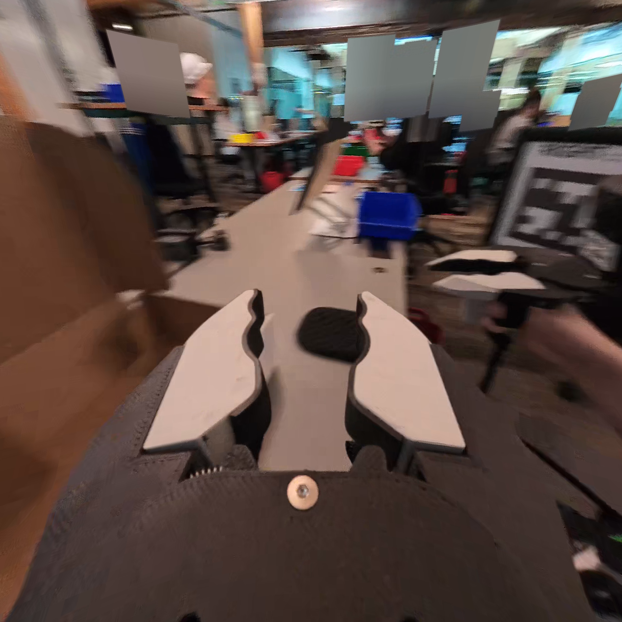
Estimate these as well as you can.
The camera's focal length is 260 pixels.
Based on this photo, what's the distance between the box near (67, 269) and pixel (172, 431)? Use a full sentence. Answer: From the box near (67, 269) to pixel (172, 431) it is 41.7 centimeters.
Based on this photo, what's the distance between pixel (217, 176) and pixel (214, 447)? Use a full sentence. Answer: From pixel (217, 176) to pixel (214, 447) it is 559.1 centimeters.
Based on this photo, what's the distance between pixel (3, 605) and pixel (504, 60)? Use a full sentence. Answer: From pixel (3, 605) to pixel (504, 60) it is 769.5 centimeters.
